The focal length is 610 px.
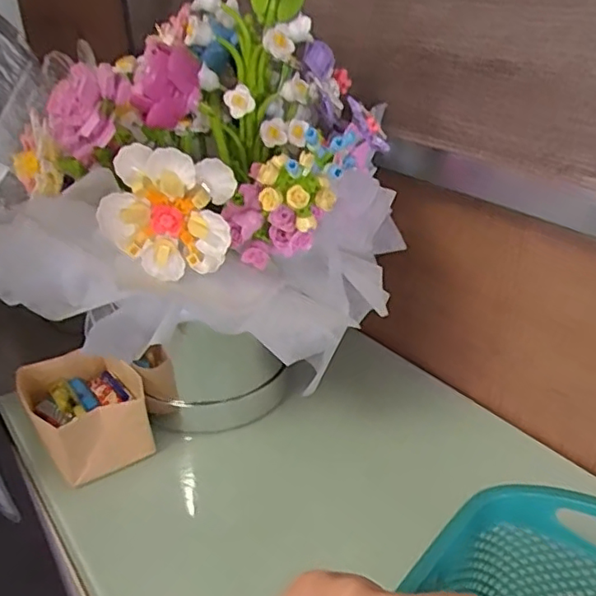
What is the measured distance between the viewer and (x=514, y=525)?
36.9cm

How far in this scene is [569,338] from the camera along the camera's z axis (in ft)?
1.694

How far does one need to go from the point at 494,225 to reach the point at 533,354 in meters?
0.125

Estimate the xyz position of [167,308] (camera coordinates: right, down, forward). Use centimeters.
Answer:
(-10.5, 0.9, 49.3)

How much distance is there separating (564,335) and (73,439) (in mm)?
437

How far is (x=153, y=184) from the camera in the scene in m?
0.409

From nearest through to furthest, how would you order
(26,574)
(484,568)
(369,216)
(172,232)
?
(484,568) → (172,232) → (369,216) → (26,574)

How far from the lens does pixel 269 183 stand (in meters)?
0.408

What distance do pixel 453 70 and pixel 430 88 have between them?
0.096 ft

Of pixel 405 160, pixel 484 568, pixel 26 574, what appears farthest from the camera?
pixel 26 574

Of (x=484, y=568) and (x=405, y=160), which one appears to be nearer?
(x=484, y=568)

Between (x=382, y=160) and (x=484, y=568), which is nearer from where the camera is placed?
(x=484, y=568)

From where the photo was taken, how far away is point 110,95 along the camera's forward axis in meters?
0.446

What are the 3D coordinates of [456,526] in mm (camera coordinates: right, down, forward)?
(93, 134, 345)

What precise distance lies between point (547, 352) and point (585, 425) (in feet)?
0.237

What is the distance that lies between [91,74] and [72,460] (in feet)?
1.040

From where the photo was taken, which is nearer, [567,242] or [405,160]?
[567,242]

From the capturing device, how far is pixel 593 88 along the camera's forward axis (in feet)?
1.378

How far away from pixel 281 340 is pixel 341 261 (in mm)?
77

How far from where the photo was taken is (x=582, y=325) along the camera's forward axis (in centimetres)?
50.1

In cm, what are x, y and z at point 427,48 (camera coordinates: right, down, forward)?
(11.2, -21.3, 53.1)

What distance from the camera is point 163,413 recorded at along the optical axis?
1.999 feet

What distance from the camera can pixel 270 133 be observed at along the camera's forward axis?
0.478m
